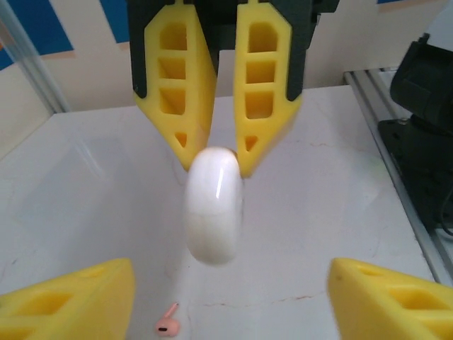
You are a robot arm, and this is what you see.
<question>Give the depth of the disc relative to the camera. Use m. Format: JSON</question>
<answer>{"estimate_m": 0.094}</answer>
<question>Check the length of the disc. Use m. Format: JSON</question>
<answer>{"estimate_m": 0.044}</answer>
